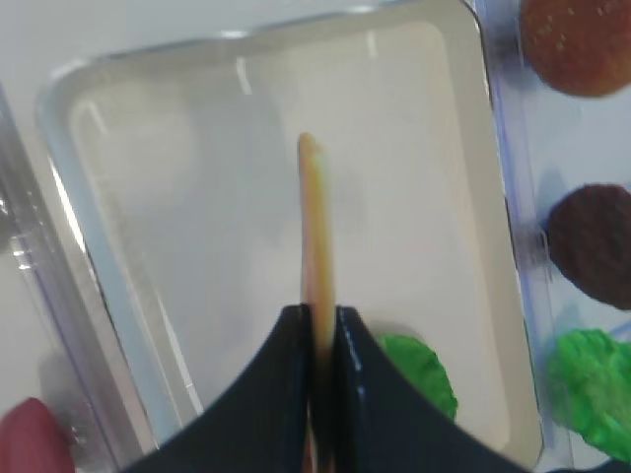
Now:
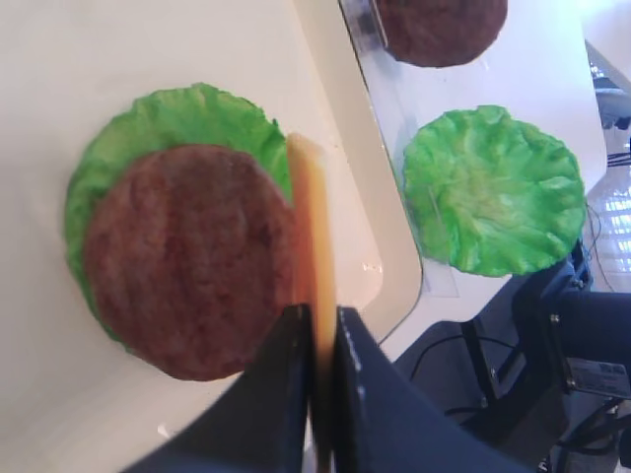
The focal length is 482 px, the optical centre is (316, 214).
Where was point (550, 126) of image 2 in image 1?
out of view
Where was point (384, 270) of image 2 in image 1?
[511, 434]
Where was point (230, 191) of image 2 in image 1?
hidden
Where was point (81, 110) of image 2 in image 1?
hidden
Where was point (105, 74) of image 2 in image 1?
hidden
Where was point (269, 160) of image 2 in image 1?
[425, 378]
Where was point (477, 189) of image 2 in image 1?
[613, 396]
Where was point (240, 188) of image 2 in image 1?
hidden
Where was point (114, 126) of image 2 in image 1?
hidden
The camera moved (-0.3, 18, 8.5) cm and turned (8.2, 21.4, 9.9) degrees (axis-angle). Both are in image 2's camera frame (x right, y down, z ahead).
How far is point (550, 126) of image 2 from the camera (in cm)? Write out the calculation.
Same point in image 1: out of view, so can't triangulate
Estimated depth ~ 51.8 cm
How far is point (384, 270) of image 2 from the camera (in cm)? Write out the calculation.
Same point in image 1: (511, 434)
Lens distortion: small
Without the rotation = (511, 434) rotated by (-8.2, -21.4, -9.9) degrees = (368, 477)
Parallax in y = 477 - 270 = 207 px
Pixels from centre = 477 - 214 = 263 px
Depth = (focal length * move down - pixels from centre * move ahead) / parallax = (482 * 18 - 263 * 8.5) / 207 = (8676 - 2235.5) / 207 = 6440.5 / 207 = 31.1 cm
